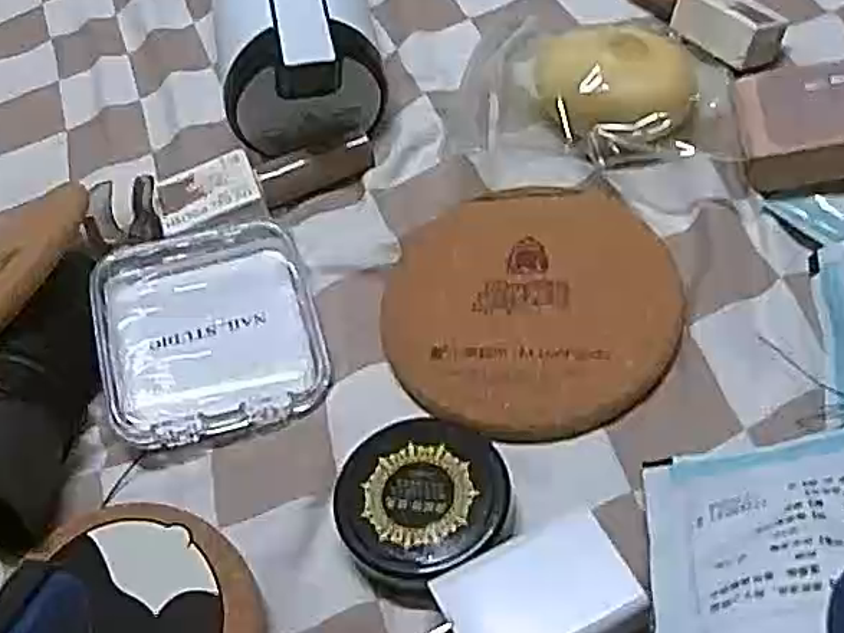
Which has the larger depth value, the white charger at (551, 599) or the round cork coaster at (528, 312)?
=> The round cork coaster is more distant.
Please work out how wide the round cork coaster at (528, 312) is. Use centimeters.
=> Around 9.6 centimeters, I'd say.
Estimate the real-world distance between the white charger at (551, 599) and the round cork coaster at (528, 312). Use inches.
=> About 3.9 inches.
